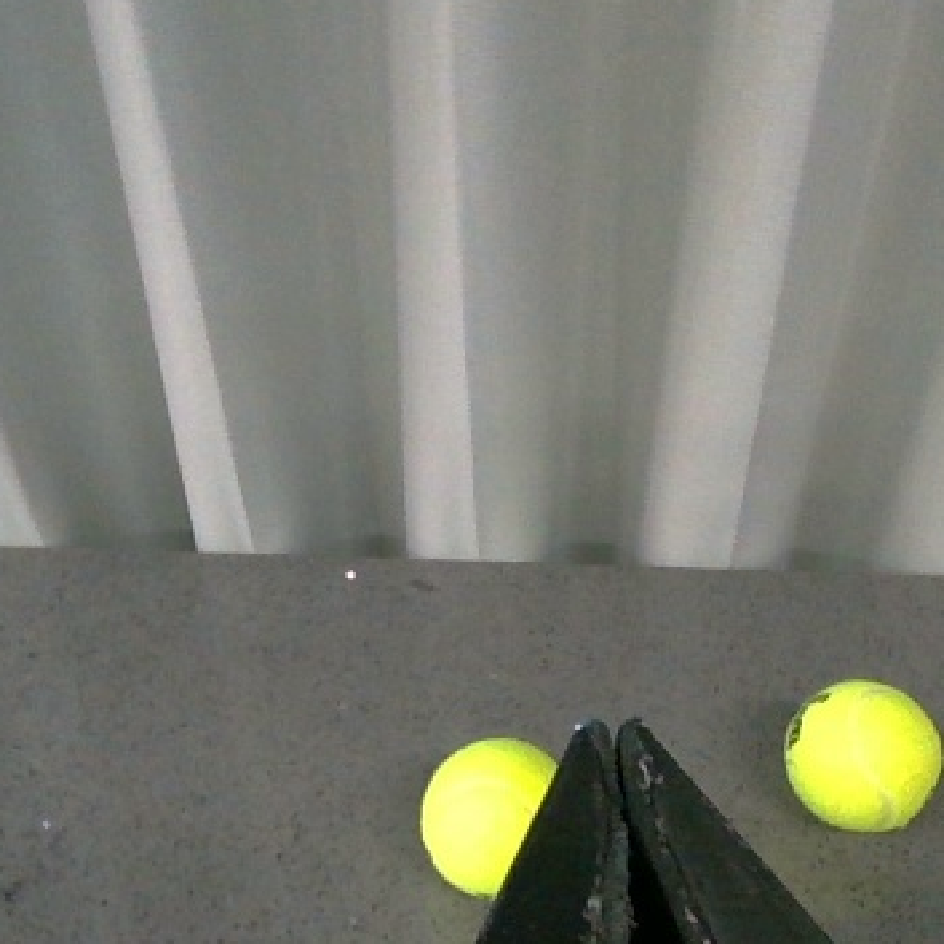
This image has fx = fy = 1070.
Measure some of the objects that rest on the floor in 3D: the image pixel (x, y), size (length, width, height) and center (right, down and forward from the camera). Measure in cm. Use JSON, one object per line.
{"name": "yellow tennis ball", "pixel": [862, 755], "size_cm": [6.5, 5.0, 6.2], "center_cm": [17.8, 14.1, 48.1]}

